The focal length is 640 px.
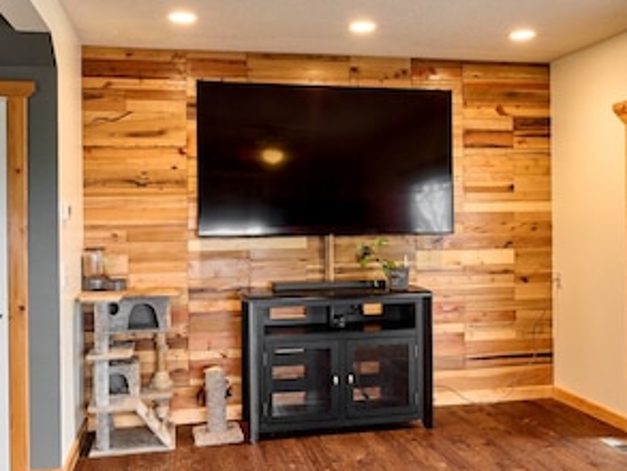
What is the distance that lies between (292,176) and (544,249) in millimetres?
2002

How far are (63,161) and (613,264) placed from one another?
3.39 metres

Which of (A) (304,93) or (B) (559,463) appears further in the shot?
(A) (304,93)

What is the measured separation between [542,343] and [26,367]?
138 inches

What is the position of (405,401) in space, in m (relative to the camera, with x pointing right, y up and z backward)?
(0.60, -1.08, -4.12)

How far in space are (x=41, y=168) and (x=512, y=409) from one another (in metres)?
3.42

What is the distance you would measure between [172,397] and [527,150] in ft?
10.0

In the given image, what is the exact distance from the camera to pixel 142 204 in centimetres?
419

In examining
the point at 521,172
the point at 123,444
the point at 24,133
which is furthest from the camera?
the point at 521,172

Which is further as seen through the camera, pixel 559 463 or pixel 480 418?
pixel 480 418

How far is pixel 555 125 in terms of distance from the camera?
4692 mm

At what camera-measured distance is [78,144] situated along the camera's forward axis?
395cm

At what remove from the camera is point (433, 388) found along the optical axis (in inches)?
170

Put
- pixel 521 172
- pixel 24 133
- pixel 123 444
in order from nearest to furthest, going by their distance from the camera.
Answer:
pixel 24 133 < pixel 123 444 < pixel 521 172

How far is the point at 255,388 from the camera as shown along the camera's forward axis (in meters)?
3.92

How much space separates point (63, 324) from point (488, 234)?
294 centimetres

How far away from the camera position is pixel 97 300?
363 centimetres

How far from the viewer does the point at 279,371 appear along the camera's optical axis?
3.98 meters

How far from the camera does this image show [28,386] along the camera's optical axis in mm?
3262

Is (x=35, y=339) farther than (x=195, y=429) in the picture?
No

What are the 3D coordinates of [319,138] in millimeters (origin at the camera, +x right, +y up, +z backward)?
(48, 649, -4273)

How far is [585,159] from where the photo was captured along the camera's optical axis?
4351 mm

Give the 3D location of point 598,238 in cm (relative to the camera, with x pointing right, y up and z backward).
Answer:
(191, -2, -424)
